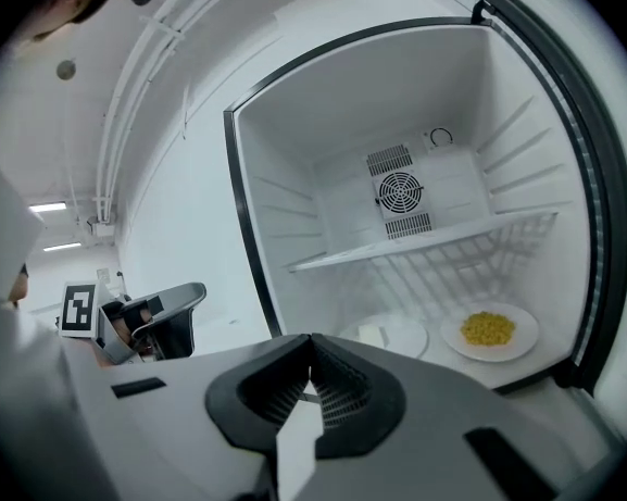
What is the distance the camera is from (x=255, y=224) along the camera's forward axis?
0.186 m

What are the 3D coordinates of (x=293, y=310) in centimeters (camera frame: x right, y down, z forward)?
(-2.6, 7.9, 20.9)

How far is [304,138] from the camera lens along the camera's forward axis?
263 millimetres

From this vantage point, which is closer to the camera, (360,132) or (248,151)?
(248,151)

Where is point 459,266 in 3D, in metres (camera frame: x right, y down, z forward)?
(0.292, 0.031, 0.264)

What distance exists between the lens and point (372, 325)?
0.864 ft

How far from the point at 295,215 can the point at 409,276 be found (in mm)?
258

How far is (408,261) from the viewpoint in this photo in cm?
30.9

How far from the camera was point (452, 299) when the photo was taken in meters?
0.272

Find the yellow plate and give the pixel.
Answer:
(491,330)

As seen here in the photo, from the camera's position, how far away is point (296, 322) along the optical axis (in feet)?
0.673

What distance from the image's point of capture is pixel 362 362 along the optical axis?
6.5 centimetres

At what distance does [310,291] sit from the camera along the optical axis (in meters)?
0.254

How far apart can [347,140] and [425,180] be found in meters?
0.174

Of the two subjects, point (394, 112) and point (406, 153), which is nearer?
point (394, 112)

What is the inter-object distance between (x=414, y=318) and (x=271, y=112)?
17.99 inches

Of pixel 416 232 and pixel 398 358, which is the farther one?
pixel 416 232

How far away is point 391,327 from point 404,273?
0.113 meters

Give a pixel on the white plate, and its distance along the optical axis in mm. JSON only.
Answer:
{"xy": [396, 335], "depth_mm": 251}
